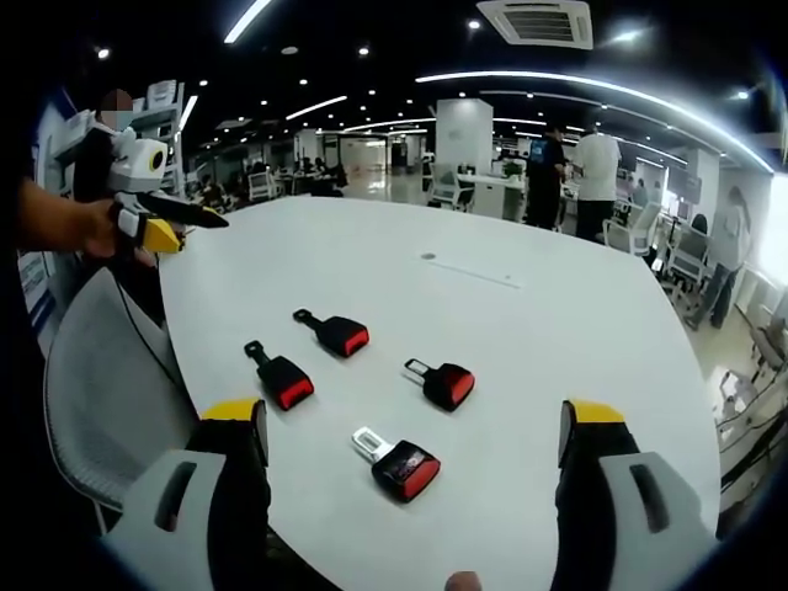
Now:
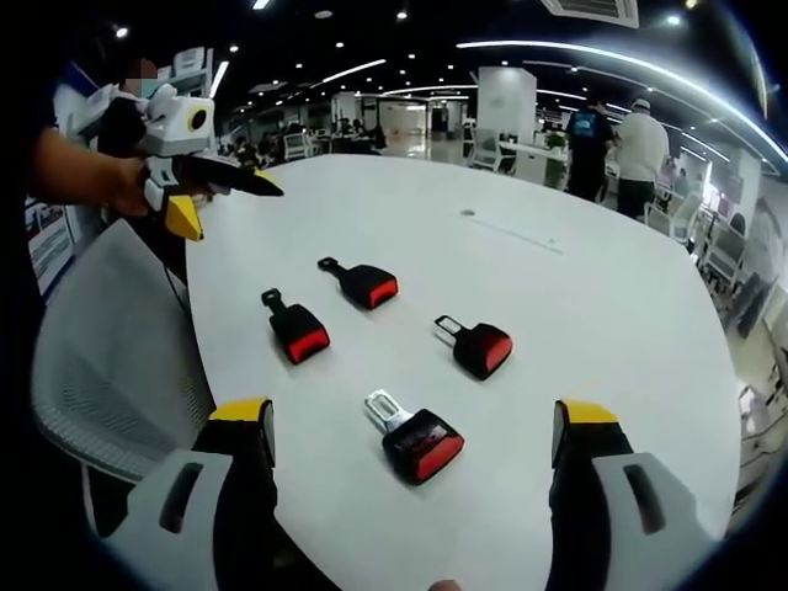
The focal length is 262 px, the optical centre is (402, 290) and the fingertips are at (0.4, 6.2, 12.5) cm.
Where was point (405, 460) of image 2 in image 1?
[393, 484]
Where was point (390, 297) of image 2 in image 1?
[363, 345]
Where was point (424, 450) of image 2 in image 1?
[407, 473]
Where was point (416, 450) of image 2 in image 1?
[401, 474]
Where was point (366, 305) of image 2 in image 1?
[341, 354]
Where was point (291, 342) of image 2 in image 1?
[280, 391]
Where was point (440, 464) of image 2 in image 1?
[422, 485]
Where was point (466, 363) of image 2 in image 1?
[435, 399]
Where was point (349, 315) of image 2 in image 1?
[327, 364]
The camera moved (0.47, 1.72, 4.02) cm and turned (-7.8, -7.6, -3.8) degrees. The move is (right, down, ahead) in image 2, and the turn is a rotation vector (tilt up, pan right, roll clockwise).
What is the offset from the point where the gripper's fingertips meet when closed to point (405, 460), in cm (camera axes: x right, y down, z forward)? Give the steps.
Match in image 1: (393, 484)
Lens distortion: too large to triangulate
Depth ≈ 15.7 cm
Right of the camera ≈ 0.2 cm
Down from the camera ≈ 12.0 cm
From the fingertips = (right, down, depth) - fingertips = (0.2, 12.0, 15.7) - (0.4, 6.2, 12.5) = (-0.2, 5.8, 3.2) cm
Between the fingers? no
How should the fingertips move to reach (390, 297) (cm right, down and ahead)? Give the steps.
Match in image 1: (363, 345)
Lens distortion: too large to triangulate
Depth ≈ 34.4 cm
Right of the camera = (x - centre x) * depth / focal length = (390 - 402) * 34.4 / 262 = -1.6 cm
Down from the camera = (y - centre y) * depth / focal length = (297 - 290) * 34.4 / 262 = 0.9 cm
From the fingertips = (right, down, depth) - fingertips = (-1.6, 0.9, 34.4) - (0.4, 6.2, 12.5) = (-2.0, -5.3, 21.9) cm
Between the fingers? no
